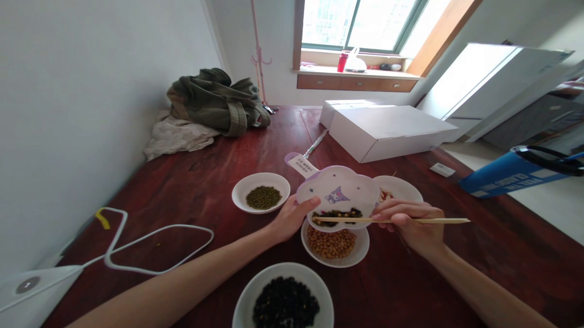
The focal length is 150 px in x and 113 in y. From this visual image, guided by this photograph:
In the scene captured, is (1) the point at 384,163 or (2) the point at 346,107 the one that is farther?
(2) the point at 346,107

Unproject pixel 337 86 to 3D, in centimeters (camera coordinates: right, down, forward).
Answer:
(52.4, -117.4, 167.3)

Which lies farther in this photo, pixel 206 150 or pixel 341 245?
pixel 206 150

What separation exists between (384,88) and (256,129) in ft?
6.852

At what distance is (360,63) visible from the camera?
5.118ft

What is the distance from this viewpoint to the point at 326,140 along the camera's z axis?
568 mm

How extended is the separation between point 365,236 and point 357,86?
2141mm

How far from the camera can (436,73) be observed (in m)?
1.515

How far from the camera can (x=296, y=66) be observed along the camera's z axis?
144.8 cm

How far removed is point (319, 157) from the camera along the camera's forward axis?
0.501m

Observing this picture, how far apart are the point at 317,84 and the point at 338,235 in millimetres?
1896

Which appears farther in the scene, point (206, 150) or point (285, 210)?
point (206, 150)

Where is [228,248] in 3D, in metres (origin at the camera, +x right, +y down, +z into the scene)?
(-0.097, 0.174, 0.258)

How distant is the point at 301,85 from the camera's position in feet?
5.303

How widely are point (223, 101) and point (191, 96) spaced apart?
0.094 m

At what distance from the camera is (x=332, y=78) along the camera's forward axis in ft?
5.253

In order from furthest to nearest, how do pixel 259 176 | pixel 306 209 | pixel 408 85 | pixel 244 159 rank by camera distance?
1. pixel 408 85
2. pixel 244 159
3. pixel 259 176
4. pixel 306 209

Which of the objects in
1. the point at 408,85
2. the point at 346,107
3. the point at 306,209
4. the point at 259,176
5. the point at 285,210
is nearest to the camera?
the point at 306,209

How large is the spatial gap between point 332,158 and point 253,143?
0.910 feet

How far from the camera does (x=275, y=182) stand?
387 millimetres

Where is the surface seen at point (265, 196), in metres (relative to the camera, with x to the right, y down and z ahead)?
(-0.061, 0.099, 0.372)

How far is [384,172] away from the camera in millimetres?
455

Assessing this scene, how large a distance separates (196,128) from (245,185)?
12.60 inches
